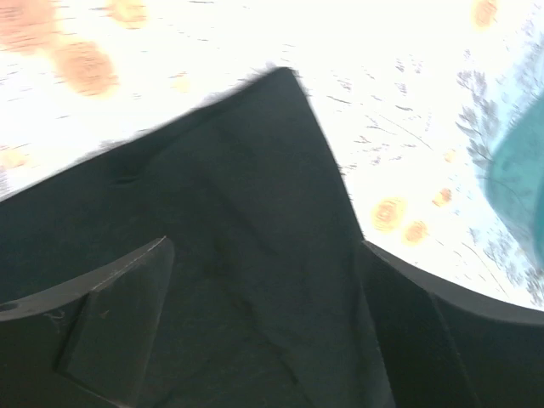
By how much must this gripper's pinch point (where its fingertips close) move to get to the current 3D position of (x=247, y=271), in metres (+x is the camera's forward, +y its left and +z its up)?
(0.110, 0.012, -0.032)

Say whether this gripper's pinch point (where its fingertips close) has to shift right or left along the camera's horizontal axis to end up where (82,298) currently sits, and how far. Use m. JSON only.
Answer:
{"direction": "left", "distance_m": 0.044}

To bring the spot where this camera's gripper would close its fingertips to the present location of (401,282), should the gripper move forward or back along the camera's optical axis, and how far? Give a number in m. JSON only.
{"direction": "back", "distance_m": 0.048}

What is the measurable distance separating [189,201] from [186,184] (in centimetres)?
1.2

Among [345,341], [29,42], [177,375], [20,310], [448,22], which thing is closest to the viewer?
[20,310]

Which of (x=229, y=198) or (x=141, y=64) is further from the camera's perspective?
(x=229, y=198)

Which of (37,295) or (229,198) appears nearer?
(37,295)

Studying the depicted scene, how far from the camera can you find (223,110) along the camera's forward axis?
20.8 cm

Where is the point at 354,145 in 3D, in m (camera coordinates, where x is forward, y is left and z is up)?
(0.245, -0.066, 0.045)

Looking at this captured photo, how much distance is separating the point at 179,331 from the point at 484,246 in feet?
0.993

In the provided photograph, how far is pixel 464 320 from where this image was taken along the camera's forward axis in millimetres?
69

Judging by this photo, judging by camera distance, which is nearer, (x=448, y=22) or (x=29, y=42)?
(x=29, y=42)

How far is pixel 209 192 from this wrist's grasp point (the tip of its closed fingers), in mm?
89

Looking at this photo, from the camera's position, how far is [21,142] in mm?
185

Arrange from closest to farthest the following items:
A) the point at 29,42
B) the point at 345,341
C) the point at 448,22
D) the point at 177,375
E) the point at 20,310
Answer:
the point at 20,310
the point at 29,42
the point at 448,22
the point at 177,375
the point at 345,341

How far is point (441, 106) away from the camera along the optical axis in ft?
0.826

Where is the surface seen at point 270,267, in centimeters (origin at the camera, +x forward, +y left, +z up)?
(26.3, -0.4, -4.7)

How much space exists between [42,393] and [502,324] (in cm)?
9.3

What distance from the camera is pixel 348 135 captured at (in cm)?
24.0

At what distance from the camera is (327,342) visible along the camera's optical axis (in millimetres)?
310

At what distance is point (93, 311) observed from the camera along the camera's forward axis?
3.31 inches

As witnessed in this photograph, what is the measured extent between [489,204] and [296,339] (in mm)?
219

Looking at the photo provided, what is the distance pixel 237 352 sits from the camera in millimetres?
293

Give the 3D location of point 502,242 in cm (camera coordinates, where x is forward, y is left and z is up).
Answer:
(33.8, -24.4, -3.6)

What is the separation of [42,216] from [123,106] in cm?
8.6

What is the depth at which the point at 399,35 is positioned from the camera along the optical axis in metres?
0.220

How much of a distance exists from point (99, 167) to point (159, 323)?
0.129m
